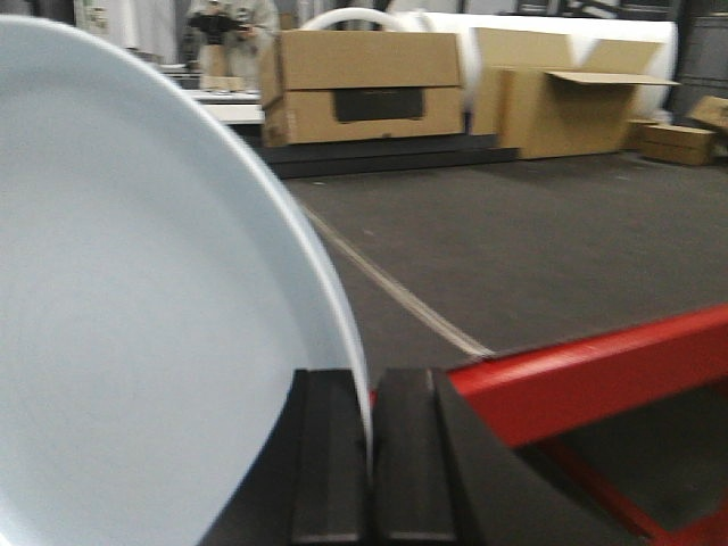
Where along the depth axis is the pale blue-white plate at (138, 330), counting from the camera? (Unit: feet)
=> 0.5 feet, roughly.
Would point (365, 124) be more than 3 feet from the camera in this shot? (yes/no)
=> yes
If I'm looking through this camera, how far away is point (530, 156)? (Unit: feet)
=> I'd estimate 5.8 feet.
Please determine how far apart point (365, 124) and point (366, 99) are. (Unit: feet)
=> They're about 0.2 feet apart.
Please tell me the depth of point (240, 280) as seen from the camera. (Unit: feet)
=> That's 0.4 feet.
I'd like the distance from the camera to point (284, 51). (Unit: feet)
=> Maybe 4.6 feet.
